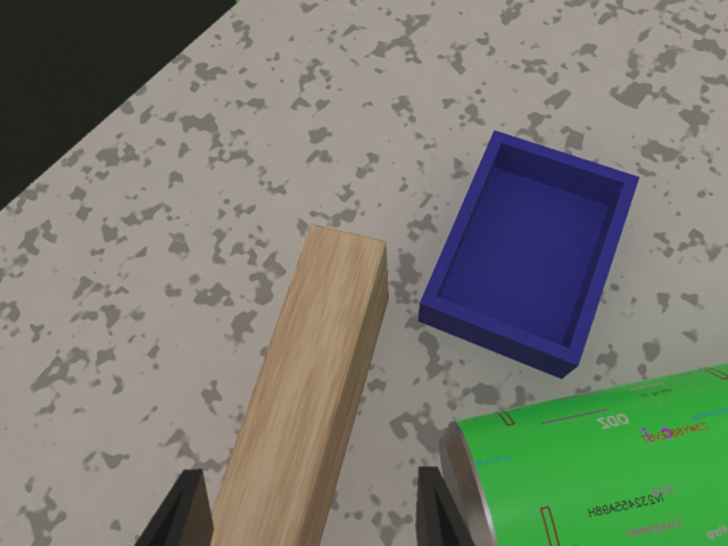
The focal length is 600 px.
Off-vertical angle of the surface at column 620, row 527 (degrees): 78°
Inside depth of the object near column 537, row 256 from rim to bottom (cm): 1.6 cm
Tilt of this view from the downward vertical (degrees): 22°
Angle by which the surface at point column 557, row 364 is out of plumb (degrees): 1°
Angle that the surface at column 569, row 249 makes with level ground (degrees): 0°
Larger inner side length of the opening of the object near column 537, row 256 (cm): 6.2 cm
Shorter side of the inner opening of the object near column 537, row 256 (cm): 4.3 cm
